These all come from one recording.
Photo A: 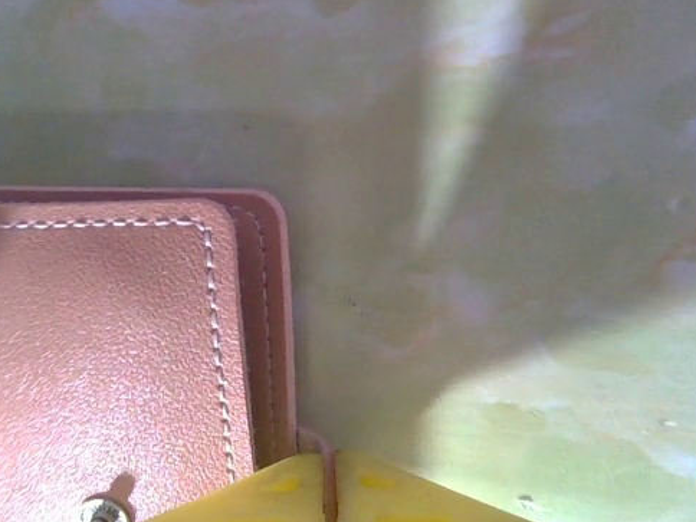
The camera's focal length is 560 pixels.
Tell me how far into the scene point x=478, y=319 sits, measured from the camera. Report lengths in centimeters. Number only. 9.1
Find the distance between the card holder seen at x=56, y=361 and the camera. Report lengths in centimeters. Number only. 8.5
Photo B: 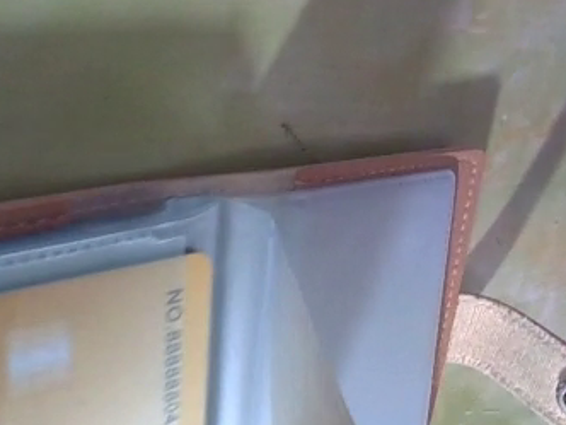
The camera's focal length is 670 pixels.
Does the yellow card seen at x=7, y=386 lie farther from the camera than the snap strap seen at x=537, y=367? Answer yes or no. no
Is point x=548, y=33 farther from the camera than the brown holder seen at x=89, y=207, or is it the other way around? point x=548, y=33
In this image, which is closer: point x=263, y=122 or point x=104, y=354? point x=104, y=354
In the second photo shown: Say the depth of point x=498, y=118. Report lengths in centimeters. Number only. 16.9
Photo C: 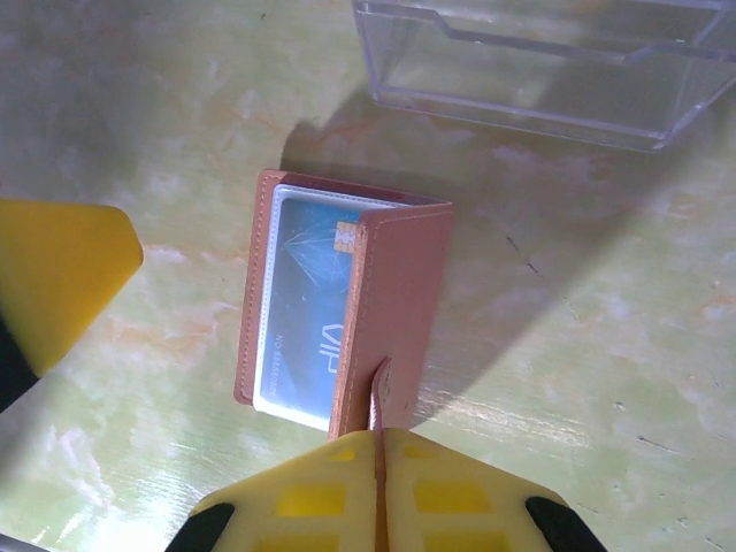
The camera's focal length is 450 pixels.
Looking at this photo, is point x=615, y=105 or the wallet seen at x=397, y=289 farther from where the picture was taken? point x=615, y=105
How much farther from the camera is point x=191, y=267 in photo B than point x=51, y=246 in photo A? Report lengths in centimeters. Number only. 2.3
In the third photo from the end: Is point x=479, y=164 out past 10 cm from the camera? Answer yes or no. no
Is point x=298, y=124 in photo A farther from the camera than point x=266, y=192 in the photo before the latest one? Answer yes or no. no
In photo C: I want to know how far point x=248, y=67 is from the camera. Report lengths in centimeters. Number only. 17.8
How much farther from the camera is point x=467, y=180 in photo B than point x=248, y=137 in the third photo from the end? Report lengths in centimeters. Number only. 7.1
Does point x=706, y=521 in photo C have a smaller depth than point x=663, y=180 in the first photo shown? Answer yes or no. no
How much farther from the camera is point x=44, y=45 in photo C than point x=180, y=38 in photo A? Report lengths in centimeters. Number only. 11.0
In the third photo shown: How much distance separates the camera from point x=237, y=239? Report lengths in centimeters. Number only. 19.3
